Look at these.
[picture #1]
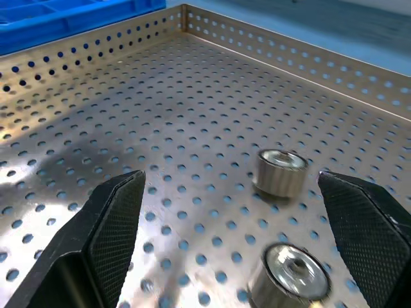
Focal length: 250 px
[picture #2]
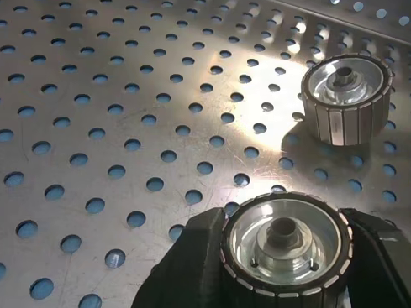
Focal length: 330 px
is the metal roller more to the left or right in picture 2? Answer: Right
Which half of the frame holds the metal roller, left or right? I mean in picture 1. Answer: Right
